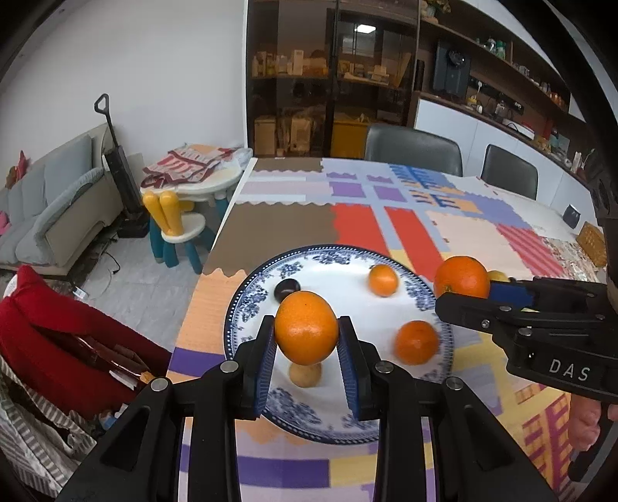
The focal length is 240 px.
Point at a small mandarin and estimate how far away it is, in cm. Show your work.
Location: (383, 279)
Endpoints: (378, 295), (388, 265)
Size in pixels = sqrt((388 - 378)^2 + (295 - 265)^2) = 32 px
Actual size: about 3.3 cm
Distance from the camera = focal length * actual size / size in pixels = 240 * 3.3 / 32 = 24.8 cm
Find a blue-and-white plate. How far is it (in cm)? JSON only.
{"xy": [247, 285], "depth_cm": 23.4}
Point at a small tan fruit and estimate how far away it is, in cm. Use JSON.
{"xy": [304, 373], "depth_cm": 16.0}
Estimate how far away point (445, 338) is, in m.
0.195
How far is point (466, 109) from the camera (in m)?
0.823
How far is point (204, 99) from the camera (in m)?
1.126
